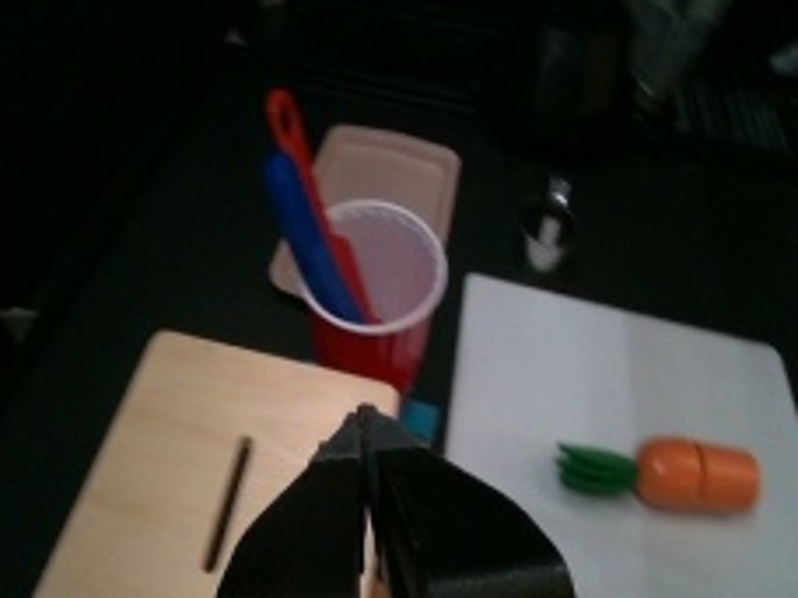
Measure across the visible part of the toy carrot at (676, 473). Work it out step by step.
Physical span ≈ 12.6 cm
Edges: (560, 466), (762, 479)
Apparent span = √((762 − 560)² + (479 − 466)²) = 202 px
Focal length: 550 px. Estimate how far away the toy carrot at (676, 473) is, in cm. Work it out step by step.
Distance = focal length × physical span ÷ apparent span = 550 × 12.6 ÷ 202 = 34.3 cm
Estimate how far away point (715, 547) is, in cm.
36.6
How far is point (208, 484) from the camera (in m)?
0.271
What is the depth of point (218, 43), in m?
0.696
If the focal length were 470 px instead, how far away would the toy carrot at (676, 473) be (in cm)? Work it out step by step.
Distance = focal length × physical span ÷ apparent span = 470 × 12.6 ÷ 202 = 29.3 cm
